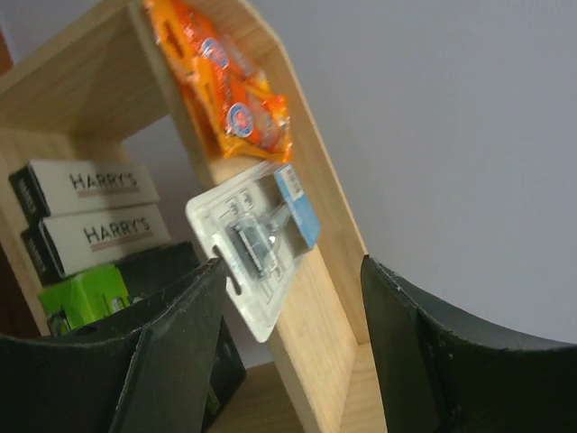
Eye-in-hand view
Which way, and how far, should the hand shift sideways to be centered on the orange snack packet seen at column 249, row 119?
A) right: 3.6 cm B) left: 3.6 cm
B) left: 3.6 cm
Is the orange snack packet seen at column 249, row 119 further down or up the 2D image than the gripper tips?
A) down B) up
B) up
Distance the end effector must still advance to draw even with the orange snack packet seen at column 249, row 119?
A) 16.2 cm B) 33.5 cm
A) 16.2 cm
